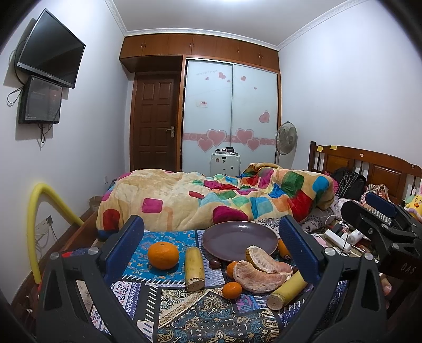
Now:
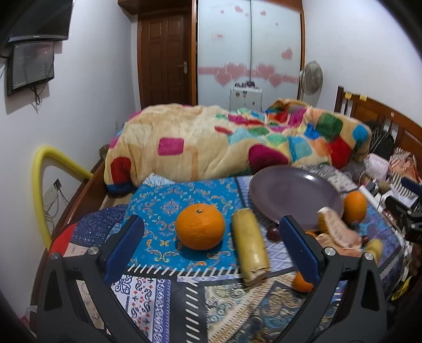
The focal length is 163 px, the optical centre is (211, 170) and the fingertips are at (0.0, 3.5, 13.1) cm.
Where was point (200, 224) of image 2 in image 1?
[161, 251]
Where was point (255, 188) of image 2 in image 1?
[205, 235]
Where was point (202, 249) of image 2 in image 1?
[163, 268]
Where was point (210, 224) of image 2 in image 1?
[168, 251]
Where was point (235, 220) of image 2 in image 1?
[186, 253]
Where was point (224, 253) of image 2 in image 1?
[178, 273]
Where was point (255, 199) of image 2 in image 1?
[204, 243]
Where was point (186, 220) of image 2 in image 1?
[153, 248]
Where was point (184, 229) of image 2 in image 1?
[151, 253]
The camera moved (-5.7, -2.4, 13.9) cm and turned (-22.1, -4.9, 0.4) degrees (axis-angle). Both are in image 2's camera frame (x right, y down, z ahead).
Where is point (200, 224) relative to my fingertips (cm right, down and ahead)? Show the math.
Same point in image 1: (161, 251)
Lens distortion: too large to triangulate
Depth ≈ 18.5 cm
Right of the camera ≈ -1.3 cm
Down from the camera ≈ 6.5 cm
Offset = (right, down, depth) - fingertips = (-1.3, 6.5, 18.5) - (0.0, 3.5, 13.1) = (-1.3, 3.0, 5.4) cm
If I closed now, would that point be between the fingertips? no
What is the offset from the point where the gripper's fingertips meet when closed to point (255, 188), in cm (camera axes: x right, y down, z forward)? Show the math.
Same point in image 1: (205, 235)
Lens distortion: small
Corrected for the turn = (205, 235) rotated by (22.1, 4.9, -0.4) degrees = (219, 169)
Shift in x = 219 - 255 = -36 px
Pixels from centre = 219 - 211 = 8 px
Depth = (focal length · move right - pixels from centre · move ahead) / shift = (163 · (-5.7) - 8 · 13.9) / (-36) = (-929.1 - 111.2) / (-36) = -1040.3 / (-36) = 28.9 cm
Right of the camera ≈ 8.0 cm
Down from the camera ≈ 3.3 cm
Offset = (right, down, depth) - fingertips = (8.0, 3.3, 28.9) - (0.0, 3.5, 13.1) = (8.0, -0.2, 15.8) cm
If I closed now, would that point be between the fingertips? no
